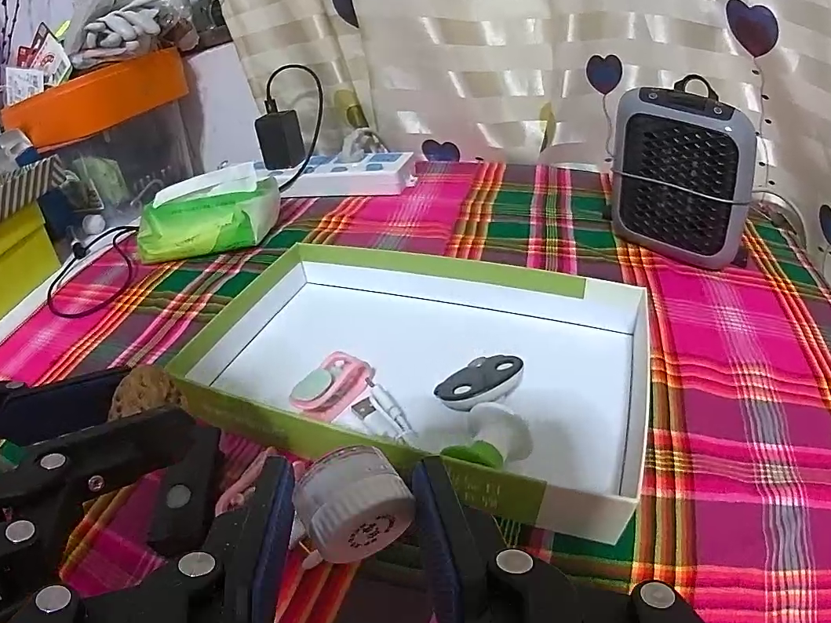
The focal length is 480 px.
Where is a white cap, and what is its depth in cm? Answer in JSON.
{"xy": [353, 504], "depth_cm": 10.4}
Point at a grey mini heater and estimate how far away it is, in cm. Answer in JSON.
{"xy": [685, 154], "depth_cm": 27.0}
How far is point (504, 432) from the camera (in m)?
0.197
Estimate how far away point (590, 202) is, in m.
0.422
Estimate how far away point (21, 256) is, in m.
0.464
